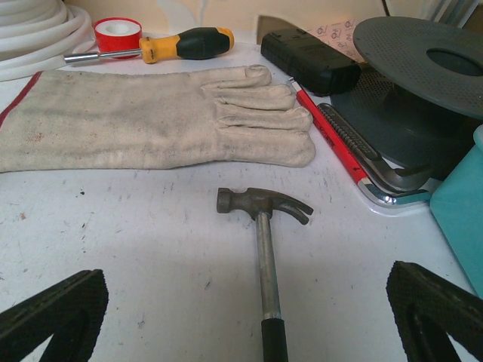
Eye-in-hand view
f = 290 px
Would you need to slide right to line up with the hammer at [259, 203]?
Yes.
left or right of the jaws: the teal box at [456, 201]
Should be right.
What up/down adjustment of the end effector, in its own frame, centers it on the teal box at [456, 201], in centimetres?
It's 3.2 cm down.
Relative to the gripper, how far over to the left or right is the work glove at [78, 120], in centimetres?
Maybe 12.8 cm to the left.
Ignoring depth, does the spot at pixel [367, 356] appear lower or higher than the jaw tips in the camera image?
The spot at pixel [367, 356] is lower in the camera image.
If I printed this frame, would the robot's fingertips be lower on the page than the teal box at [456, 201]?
Yes.
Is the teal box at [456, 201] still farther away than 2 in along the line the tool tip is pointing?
Yes.
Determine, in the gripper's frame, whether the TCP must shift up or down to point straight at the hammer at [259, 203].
The gripper should go down.
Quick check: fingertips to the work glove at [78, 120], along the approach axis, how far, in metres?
0.149 m or so.
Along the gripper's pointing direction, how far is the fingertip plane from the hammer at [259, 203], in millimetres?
About 99 mm.
